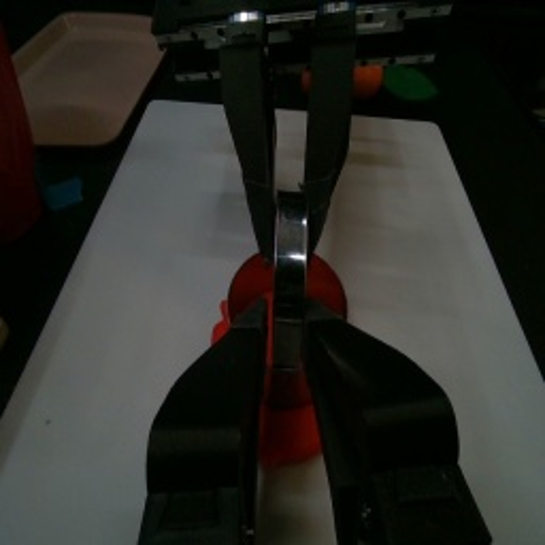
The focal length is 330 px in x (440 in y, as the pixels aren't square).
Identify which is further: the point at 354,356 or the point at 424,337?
the point at 424,337

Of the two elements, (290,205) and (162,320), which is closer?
(290,205)

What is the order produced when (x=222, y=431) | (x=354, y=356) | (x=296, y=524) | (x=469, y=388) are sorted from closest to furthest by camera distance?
(x=222, y=431) → (x=354, y=356) → (x=296, y=524) → (x=469, y=388)

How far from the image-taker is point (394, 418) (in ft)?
0.238

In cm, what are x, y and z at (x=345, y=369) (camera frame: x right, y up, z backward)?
(2.0, -2.0, -9.2)

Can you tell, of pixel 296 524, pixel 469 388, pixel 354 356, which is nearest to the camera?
pixel 354 356

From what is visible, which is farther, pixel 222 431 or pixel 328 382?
pixel 328 382

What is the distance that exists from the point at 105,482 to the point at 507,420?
19.5cm

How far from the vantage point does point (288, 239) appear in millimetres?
117

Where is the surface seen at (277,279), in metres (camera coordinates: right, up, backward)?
(0.002, -0.002, -0.116)

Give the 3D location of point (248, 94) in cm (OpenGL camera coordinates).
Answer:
(-1.2, 6.6, -16.4)

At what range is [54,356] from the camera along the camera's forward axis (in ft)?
0.579

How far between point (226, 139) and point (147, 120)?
0.072 meters

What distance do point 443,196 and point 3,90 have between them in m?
0.290

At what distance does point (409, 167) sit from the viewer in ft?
0.862

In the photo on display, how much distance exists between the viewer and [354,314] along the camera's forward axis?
7.64 inches

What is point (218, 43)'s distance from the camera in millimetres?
169

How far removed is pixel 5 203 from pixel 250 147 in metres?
0.158

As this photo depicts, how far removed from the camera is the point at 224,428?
7.2 centimetres

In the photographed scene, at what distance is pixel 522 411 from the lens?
16.8cm

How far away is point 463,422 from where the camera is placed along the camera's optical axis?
0.165 metres

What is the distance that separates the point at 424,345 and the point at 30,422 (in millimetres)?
206
